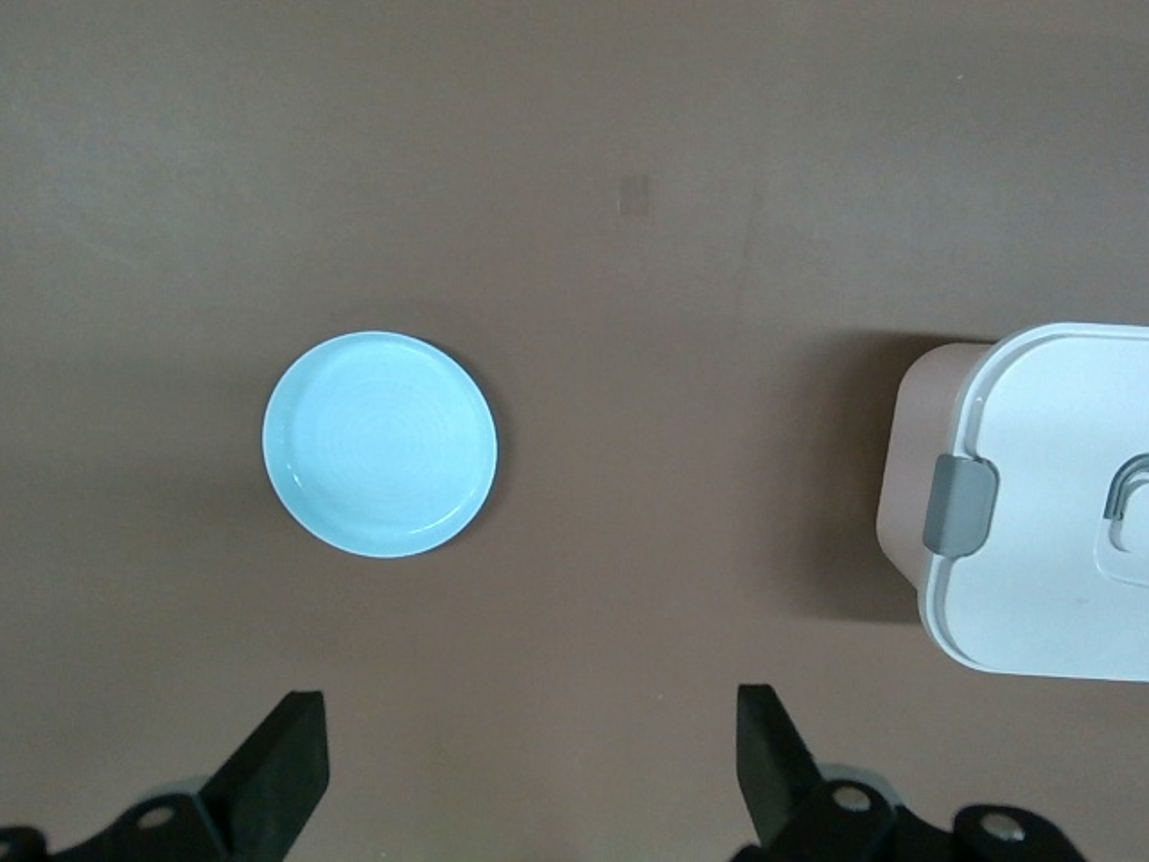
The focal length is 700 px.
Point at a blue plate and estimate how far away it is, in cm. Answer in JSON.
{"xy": [381, 448], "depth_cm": 57.0}
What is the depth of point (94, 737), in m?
0.621
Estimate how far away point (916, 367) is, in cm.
54.6
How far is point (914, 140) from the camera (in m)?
0.535
